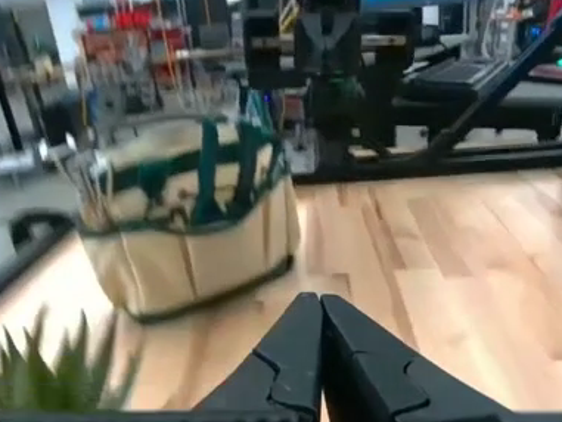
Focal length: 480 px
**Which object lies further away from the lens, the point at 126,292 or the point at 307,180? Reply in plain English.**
Between the point at 126,292 and the point at 307,180, the greater distance from the camera belongs to the point at 307,180.

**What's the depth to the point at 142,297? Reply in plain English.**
The point at 142,297 is at a depth of 36.4cm.

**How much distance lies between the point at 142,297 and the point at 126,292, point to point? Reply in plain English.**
The segment joining the point at 142,297 and the point at 126,292 has a length of 1.6cm.

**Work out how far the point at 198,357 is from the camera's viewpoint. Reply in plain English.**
The point at 198,357 sits 33.3cm from the camera.

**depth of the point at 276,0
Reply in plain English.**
The camera is separated from the point at 276,0 by 52.0cm.

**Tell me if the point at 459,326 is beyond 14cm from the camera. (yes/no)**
Yes

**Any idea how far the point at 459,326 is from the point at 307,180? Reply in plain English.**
The point at 307,180 lies at a distance from the point at 459,326 of about 33.0cm.

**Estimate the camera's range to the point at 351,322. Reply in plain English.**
The point at 351,322 sits 8.8cm from the camera.

